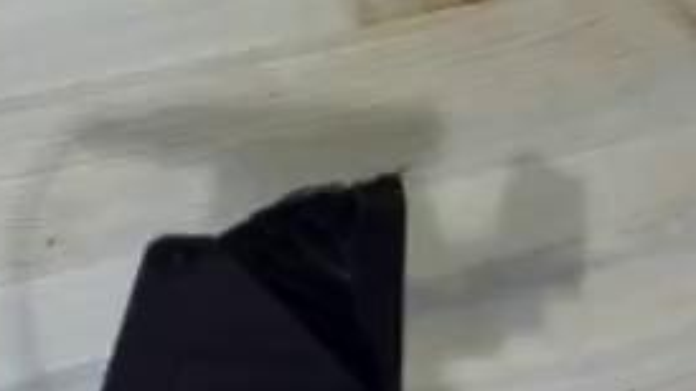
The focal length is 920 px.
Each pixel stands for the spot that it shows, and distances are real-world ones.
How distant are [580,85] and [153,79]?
22.8 cm

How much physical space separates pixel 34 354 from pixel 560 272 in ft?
0.900

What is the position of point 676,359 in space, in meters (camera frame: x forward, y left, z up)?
(0.507, -0.182, -0.090)

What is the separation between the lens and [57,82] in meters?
0.476

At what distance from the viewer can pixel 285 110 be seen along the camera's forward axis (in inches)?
19.13

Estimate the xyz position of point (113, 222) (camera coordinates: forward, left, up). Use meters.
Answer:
(0.480, 0.118, -0.013)

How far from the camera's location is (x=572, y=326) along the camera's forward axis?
1.646 feet

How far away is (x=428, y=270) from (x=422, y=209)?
32 millimetres

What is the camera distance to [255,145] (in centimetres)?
48.5

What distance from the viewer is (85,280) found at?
47.9cm

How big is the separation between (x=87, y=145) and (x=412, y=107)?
0.552 feet

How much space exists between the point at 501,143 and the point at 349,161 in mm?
83

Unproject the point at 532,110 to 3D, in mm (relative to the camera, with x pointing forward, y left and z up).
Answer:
(497, -101, 46)

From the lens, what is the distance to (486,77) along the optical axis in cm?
49.5

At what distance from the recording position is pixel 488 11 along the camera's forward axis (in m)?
0.494

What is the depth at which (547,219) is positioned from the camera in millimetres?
499

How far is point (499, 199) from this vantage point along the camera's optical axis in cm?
49.7
